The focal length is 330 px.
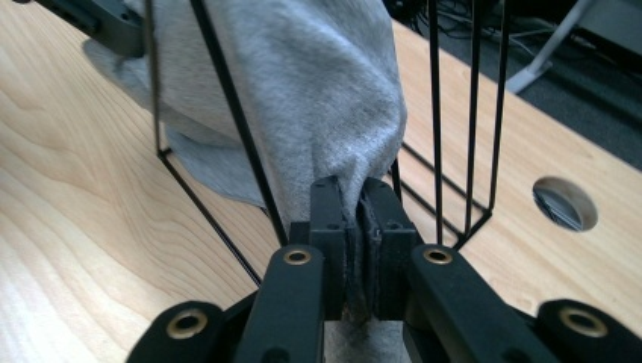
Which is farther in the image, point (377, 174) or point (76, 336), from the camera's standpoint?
point (76, 336)

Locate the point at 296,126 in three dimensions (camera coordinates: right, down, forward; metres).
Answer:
(-0.009, -0.020, 0.119)

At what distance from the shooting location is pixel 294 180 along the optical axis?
12.2 cm

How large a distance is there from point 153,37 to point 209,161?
105mm

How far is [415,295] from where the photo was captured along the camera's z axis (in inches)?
2.79

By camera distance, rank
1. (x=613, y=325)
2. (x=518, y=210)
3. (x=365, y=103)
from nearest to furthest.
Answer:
(x=613, y=325) < (x=365, y=103) < (x=518, y=210)

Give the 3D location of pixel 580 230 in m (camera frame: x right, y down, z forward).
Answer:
(0.199, 0.038, 0.250)

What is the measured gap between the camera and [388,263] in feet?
0.255

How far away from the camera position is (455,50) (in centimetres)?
146.7

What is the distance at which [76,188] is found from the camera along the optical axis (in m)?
0.221

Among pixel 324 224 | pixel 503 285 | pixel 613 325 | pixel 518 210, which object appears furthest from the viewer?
pixel 518 210

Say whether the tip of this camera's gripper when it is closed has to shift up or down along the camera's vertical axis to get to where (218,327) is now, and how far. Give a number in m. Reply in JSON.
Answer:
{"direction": "down", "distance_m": 0.018}

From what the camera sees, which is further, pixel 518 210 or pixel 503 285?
pixel 518 210

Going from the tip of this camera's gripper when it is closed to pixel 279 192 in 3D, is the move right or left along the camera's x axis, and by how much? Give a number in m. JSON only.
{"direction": "left", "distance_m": 0.025}

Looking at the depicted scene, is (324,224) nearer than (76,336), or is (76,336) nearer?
(324,224)

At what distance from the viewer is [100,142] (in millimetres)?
244

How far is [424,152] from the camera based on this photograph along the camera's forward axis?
27.0 cm

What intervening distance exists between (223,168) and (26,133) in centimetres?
15.2

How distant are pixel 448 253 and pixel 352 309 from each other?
3.5 cm

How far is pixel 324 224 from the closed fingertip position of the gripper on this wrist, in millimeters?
35

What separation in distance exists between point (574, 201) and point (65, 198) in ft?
1.256

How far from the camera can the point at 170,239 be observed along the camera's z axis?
208 millimetres

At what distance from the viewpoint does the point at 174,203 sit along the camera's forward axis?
22.2cm

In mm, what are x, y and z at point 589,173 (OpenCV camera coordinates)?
(227, -7, 275)

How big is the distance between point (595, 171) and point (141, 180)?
361mm

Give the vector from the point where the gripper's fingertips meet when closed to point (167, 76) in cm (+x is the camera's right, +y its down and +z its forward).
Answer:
(-8.2, -5.7, 4.5)

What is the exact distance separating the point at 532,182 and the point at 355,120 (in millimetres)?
220
